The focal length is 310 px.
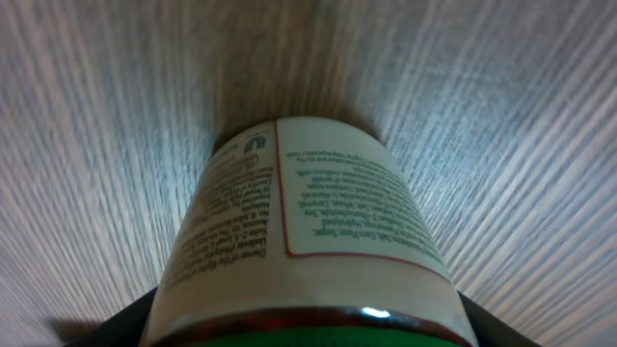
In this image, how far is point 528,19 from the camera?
77 mm

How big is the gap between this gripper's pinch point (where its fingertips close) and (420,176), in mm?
54

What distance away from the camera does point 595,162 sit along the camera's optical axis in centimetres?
10.6

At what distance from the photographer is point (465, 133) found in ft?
0.32

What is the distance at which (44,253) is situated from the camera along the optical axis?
5.14 inches

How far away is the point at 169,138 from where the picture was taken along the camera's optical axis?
0.318 ft

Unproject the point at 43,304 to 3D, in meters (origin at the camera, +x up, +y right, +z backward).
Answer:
(-0.065, -0.130, -0.154)

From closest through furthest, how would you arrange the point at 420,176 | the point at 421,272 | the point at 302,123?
1. the point at 421,272
2. the point at 302,123
3. the point at 420,176

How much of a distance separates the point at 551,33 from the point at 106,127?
127mm

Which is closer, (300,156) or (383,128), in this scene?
(300,156)

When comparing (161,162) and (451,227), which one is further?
(451,227)

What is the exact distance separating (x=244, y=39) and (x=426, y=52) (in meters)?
0.05

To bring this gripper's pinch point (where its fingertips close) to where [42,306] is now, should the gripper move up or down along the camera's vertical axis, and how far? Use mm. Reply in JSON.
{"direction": "down", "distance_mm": 33}

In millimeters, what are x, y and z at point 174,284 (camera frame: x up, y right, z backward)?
(-23, -27, -63)

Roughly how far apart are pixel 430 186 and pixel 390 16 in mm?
60

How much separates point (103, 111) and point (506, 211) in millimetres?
144

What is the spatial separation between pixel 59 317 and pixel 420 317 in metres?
0.19

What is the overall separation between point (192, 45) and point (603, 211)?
0.519 ft

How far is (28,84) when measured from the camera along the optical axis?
86 mm

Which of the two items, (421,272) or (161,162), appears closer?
(421,272)

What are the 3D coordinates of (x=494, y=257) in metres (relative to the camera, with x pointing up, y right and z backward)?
(-0.038, 0.084, -0.137)

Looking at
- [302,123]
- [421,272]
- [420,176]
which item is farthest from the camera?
[420,176]

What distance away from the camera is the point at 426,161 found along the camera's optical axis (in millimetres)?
104

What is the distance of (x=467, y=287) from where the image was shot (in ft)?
0.50

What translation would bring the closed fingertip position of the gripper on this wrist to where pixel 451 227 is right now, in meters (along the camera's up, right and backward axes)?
(0.013, 0.059, -0.030)

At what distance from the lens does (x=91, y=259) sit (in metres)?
0.13

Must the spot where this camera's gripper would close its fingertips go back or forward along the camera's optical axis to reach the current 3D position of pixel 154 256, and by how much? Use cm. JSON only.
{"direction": "forward", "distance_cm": 3.8}
